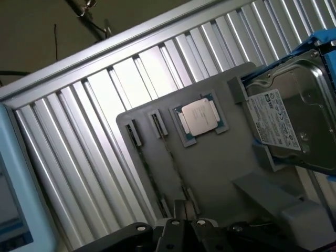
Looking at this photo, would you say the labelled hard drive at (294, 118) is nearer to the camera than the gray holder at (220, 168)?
Yes.

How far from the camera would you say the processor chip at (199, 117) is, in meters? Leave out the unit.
0.271

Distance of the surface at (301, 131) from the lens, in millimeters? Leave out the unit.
179

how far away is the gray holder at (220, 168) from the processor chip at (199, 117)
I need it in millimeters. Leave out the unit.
78

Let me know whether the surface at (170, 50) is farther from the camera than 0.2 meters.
Yes.

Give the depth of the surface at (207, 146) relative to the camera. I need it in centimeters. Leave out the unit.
28.5

